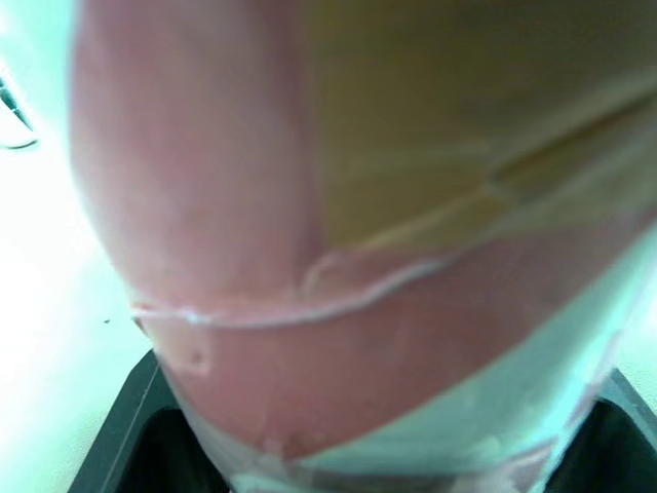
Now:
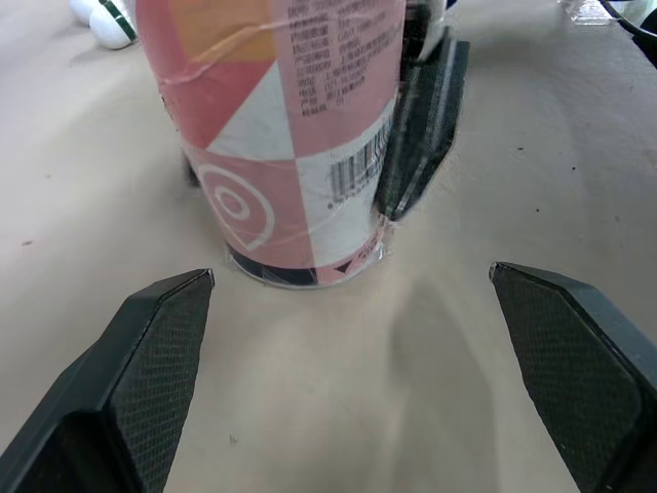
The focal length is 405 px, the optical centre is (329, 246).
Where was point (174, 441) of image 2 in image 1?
on the gripper
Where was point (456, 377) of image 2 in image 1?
out of view
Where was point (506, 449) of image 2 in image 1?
out of view
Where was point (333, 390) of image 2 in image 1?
out of view
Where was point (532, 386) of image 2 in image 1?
on the gripper
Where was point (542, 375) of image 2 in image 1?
on the gripper
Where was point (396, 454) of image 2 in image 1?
out of view
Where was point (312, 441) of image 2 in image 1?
out of view
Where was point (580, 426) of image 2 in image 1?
on the gripper
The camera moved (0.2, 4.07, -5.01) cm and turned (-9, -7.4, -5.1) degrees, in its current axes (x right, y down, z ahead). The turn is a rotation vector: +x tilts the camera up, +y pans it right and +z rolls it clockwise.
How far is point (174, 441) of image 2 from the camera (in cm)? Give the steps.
Same point in image 1: it moves with the camera, so can't triangulate
Depth by eye ≈ 7.6 cm
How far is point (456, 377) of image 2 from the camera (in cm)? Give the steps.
Same point in image 1: out of view, so can't triangulate
Depth by eye ≈ 9.5 cm
